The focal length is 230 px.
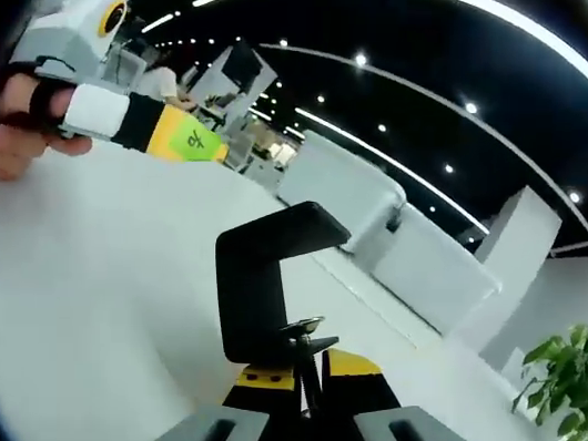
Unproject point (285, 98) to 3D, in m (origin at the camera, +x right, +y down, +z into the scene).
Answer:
(-0.236, -2.738, 4.723)

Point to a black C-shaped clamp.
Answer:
(266, 293)

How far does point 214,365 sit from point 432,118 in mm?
3836

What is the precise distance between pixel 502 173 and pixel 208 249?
155.56 inches

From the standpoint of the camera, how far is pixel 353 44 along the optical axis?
255.6cm

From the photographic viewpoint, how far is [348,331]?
0.807 feet

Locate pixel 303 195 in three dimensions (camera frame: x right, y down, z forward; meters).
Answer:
(0.032, -0.087, 0.809)

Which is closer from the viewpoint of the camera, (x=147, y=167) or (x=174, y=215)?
(x=174, y=215)

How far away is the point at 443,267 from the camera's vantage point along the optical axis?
557 mm

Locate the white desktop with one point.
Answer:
[94, 326]

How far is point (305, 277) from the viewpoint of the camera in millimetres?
327

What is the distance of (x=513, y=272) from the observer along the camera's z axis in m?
1.75

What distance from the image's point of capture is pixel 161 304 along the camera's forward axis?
12.0 cm

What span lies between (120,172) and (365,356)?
355mm

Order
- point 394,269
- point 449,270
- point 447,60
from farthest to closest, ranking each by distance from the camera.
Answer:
point 447,60, point 394,269, point 449,270

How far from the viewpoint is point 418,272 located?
0.60 metres

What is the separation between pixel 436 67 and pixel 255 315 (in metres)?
3.09

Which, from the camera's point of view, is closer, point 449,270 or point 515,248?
point 449,270

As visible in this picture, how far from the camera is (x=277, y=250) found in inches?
4.70
